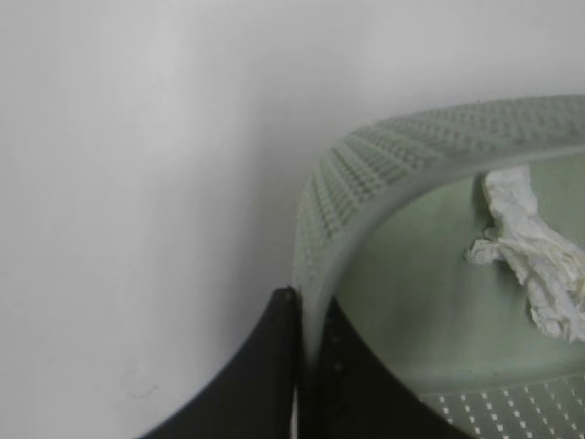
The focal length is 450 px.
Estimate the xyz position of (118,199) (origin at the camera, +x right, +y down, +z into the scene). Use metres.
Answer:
(-0.091, -0.004, 0.231)

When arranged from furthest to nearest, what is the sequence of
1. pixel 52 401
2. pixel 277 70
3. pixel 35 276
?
pixel 52 401
pixel 35 276
pixel 277 70

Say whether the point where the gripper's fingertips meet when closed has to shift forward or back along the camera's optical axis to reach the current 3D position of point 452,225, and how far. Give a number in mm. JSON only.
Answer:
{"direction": "forward", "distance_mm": 78}

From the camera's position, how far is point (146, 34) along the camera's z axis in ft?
0.694

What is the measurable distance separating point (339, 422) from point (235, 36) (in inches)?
7.48

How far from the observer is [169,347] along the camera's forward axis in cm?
25.5

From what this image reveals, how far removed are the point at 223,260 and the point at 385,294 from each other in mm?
91

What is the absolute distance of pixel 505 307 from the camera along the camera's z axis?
20.9 cm

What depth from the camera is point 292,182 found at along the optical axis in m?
0.234

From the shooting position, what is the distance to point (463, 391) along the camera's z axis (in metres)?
0.208

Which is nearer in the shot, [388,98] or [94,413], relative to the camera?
[388,98]

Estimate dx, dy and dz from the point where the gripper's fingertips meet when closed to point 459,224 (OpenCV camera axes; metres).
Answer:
(0.070, -0.025, 0.078)

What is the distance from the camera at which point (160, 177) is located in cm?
22.9

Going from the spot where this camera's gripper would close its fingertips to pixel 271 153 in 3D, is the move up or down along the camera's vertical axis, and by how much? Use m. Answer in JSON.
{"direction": "up", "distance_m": 0.060}

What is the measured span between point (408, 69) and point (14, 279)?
23.1 centimetres

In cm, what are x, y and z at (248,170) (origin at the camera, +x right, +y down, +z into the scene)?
(-2.4, -1.9, 23.1)

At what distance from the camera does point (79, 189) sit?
22.9 cm

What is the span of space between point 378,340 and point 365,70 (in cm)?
12.8

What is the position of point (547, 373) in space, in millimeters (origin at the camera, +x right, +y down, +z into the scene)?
(121, 80, 217)

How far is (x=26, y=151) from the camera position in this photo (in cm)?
22.2

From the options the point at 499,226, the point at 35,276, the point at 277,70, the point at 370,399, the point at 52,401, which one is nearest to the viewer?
the point at 370,399

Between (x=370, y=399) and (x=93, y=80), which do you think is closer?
(x=370, y=399)

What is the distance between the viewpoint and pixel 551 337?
0.701ft

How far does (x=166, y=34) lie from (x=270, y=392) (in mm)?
187

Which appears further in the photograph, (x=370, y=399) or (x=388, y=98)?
(x=388, y=98)

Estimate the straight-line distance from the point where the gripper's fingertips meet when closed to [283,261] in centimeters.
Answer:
12.5

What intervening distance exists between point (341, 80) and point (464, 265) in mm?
105
